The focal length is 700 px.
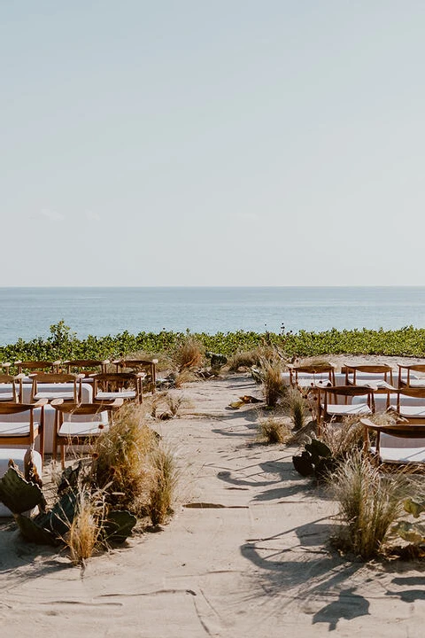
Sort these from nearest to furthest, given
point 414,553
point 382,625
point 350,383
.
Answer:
point 382,625, point 414,553, point 350,383

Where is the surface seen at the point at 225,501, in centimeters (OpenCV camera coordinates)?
(10, 138, 532)

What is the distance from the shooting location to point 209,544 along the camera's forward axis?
4410 mm

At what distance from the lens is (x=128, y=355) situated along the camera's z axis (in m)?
14.6

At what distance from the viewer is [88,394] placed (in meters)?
8.53

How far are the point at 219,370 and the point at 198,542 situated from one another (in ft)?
30.7

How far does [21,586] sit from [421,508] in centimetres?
231

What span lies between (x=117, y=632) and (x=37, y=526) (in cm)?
125

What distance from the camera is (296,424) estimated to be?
812 centimetres

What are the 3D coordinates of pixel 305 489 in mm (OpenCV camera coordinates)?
(739, 1361, 5602)

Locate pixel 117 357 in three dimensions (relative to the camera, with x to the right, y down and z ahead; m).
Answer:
(-2.02, 0.82, 14.86)

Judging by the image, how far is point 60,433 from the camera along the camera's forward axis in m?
6.18

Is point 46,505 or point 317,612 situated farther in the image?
point 46,505

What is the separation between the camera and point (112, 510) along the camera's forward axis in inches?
180

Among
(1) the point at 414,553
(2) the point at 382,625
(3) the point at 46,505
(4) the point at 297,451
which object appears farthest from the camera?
(4) the point at 297,451

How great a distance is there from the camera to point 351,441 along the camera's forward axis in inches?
242

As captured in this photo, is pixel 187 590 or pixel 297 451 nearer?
pixel 187 590

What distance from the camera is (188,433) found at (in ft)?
26.0

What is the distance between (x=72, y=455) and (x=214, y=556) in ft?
9.77

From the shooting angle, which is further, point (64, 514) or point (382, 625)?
point (64, 514)

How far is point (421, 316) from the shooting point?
221 feet

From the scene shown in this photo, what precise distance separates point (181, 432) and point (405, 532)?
13.9 feet

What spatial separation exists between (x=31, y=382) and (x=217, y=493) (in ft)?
16.3
